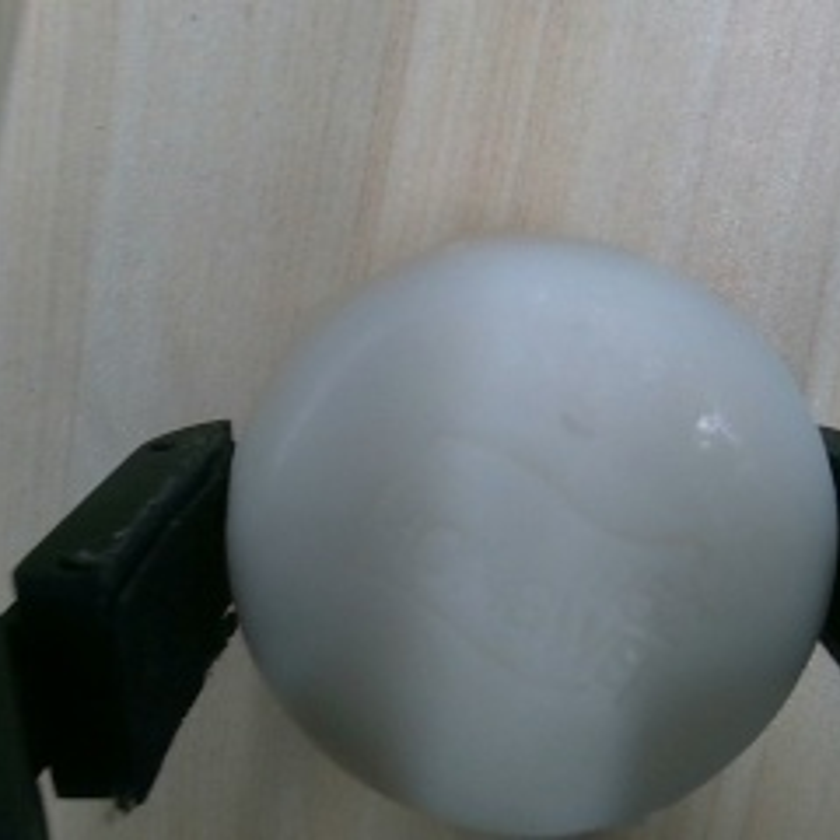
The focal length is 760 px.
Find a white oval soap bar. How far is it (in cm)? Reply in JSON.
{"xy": [537, 516], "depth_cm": 6.9}
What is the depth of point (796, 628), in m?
0.073
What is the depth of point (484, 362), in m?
0.069
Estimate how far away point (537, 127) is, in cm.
10.4
